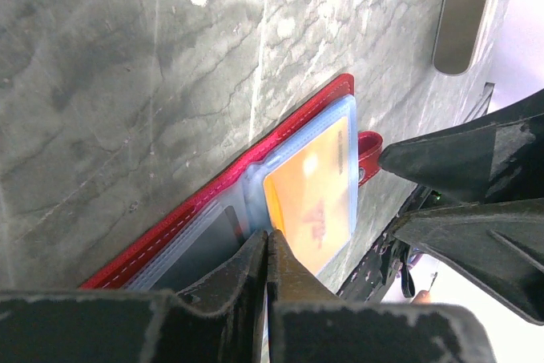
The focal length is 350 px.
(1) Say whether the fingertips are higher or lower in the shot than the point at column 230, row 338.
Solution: higher
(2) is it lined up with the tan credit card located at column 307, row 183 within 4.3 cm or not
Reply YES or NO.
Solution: YES
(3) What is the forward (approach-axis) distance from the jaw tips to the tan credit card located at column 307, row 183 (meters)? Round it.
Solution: 0.02 m
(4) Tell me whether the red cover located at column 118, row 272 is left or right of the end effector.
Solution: left
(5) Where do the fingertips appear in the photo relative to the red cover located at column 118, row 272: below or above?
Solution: above
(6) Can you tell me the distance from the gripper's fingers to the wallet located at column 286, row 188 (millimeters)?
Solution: 23 mm
